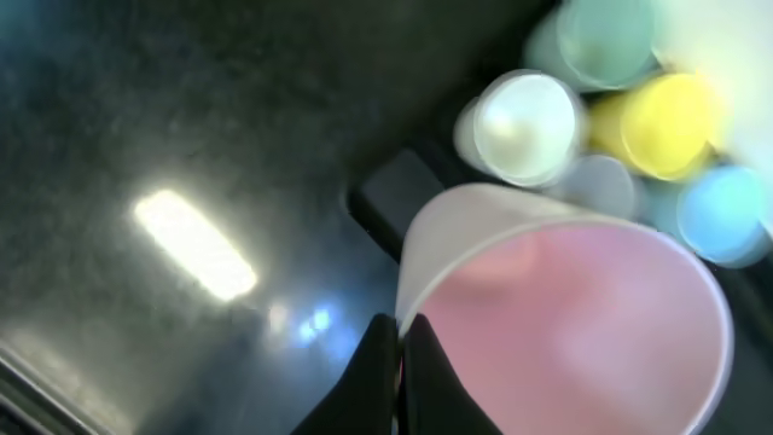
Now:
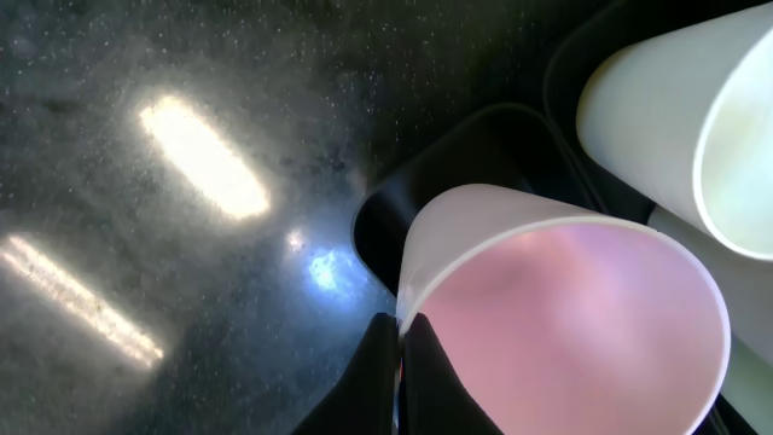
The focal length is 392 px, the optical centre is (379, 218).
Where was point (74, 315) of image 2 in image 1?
[172, 276]
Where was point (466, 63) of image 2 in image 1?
[386, 118]
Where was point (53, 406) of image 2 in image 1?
[154, 341]
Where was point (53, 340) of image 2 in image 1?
[159, 293]
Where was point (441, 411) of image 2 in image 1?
on the gripper
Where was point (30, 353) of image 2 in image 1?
[145, 303]
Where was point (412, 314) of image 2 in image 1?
on the gripper
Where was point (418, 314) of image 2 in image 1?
on the gripper
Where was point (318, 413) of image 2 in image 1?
on the gripper
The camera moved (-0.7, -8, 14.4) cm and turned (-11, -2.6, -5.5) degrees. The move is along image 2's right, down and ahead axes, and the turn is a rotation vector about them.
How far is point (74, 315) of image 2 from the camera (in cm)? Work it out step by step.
In image 1: (172, 276)
Lens distortion: small
Without the rotation = (172, 276) rotated by (11, 2.6, 5.5) degrees = (194, 181)
Disparity in y = 181 - 315 = -134 px
Pixels from centre = 181 - 218 = -37 px
Depth = (focal length * move down - pixels from centre * move ahead) / disparity = (392 * (-8) - (-37) * 14.4) / (-134) = (-3136 - (-532.8)) / (-134) = -2603.2 / (-134) = 19.4 cm
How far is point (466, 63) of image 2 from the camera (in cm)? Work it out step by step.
In image 1: (386, 118)
Lens distortion: small
Without the rotation = (386, 118) rotated by (11, 2.6, 5.5) degrees = (419, 34)
Disparity in x = 419 - 466 = -47 px
Pixels from centre = 419 - 379 = 40 px
Depth = (focal length * move right - pixels from centre * move ahead) / disparity = (392 * (-0.7) - 40 * 14.4) / (-47) = (-274.4 - 576) / (-47) = -850.4 / (-47) = 18.1 cm
